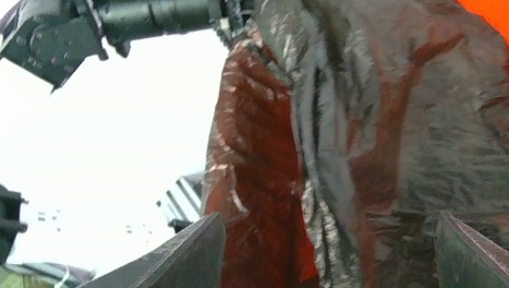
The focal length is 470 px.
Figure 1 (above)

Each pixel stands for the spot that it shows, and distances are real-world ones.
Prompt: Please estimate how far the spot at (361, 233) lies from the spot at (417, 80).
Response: about 9.2 centimeters

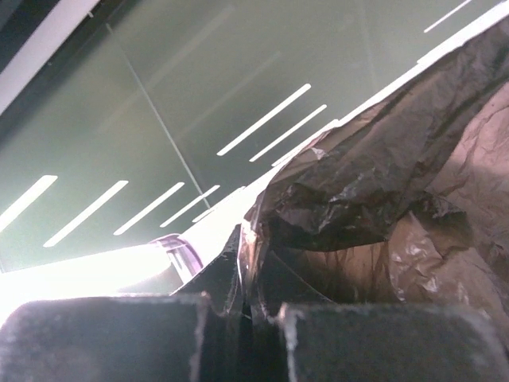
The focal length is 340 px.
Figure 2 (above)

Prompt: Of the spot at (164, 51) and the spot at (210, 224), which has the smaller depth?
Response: the spot at (210, 224)

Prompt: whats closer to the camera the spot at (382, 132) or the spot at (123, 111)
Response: the spot at (382, 132)

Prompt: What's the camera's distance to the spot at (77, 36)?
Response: about 134.3 centimeters

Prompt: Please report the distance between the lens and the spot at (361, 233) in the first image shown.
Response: about 15.7 centimeters

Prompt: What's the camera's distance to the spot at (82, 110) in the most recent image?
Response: about 137.4 centimeters

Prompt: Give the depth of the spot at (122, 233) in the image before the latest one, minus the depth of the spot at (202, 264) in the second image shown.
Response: -26.7 centimeters

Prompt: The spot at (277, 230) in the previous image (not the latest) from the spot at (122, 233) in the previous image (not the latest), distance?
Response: about 37.2 centimeters

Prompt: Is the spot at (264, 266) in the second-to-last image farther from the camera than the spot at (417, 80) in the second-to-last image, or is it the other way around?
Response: the spot at (264, 266) in the second-to-last image

